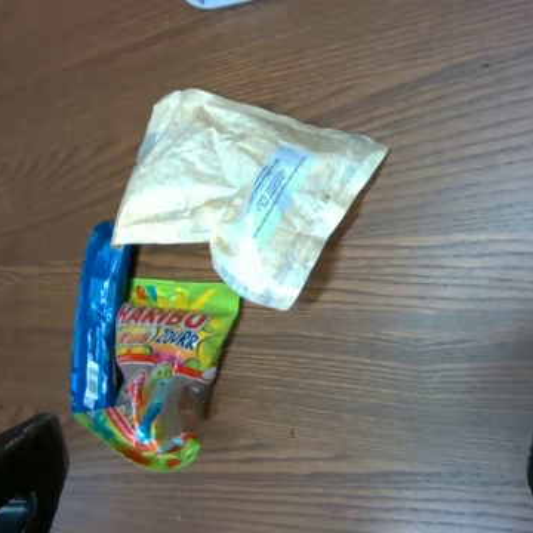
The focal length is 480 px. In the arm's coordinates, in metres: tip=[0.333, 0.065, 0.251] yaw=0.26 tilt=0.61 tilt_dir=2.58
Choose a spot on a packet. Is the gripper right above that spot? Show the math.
Packet: pixel (247, 182)
Going straight down, the gripper lands at: (461, 318)
Error right in the image: about -0.149 m
Error up in the image: about 0.099 m
Image right, in the arm's axes = (cos(yaw), sin(yaw)) = (cos(0.26), sin(0.26)) = (0.966, 0.257)
Image up, in the arm's axes = (-sin(yaw), cos(yaw)) = (-0.257, 0.966)
Move = error right * image right + error up * image up = -0.149 * (0.966, 0.257) + 0.099 * (-0.257, 0.966) = (-0.169, 0.057) m
Target = tip + move = (0.333, 0.065) + (-0.169, 0.057) = (0.164, 0.122) m
Distance to move = sqrt((-0.169)^2 + 0.057^2) = 0.178 m
Lined up (within 0.02 m)? 0.178 >= 0.02, so no
